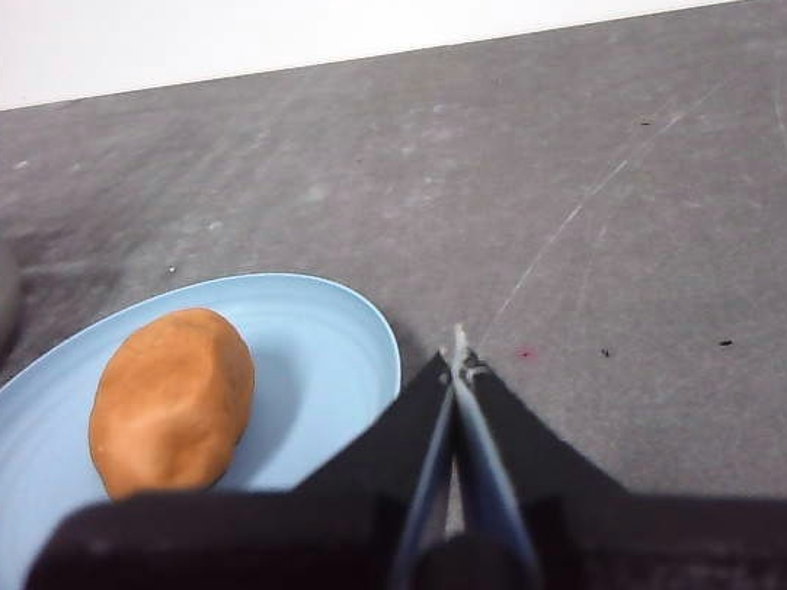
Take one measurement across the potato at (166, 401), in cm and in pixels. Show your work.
Actual size: about 6.3 cm
Opposite edges: (90, 411), (252, 390)
Size in the image = sqrt((252 - 90)^2 + (411 - 390)^2) = 163 px
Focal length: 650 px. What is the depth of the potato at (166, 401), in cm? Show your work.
Depth = focal length * actual size / size in the image = 650 * 6.3 / 163 = 25.1 cm
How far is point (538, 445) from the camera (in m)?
0.090
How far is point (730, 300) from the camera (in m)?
0.319
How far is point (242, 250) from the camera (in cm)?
44.0
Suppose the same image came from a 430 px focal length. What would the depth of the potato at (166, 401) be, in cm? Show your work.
Depth = focal length * actual size / size in the image = 430 * 6.3 / 163 = 16.6 cm
